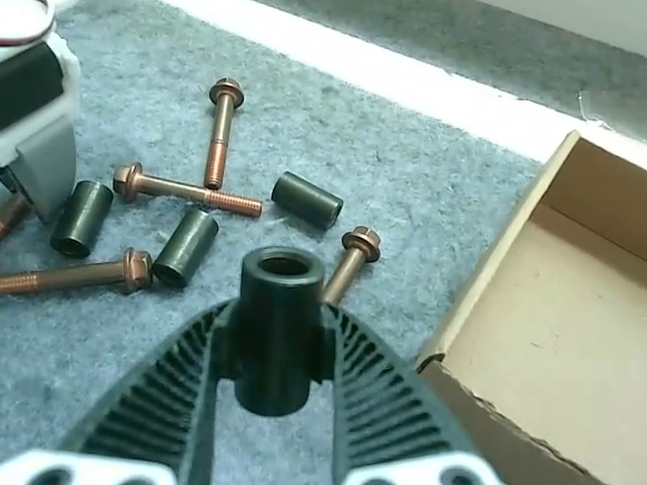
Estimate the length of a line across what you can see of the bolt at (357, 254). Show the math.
True size ≈ 3.6 cm
Opposite edges: (343, 296), (367, 228)
Apparent size = √((367 − 343)² + (296 − 228)²) = 72 px
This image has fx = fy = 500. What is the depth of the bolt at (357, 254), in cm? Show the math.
Depth = focal length × true size / apparent size = 500 × 3.6 / 72 = 25.0 cm
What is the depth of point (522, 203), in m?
0.223
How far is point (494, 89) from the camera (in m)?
0.353
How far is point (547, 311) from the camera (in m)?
0.247
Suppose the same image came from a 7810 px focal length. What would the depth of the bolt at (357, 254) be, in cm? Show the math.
Depth = focal length × true size / apparent size = 7810 × 3.6 / 72 = 390.5 cm
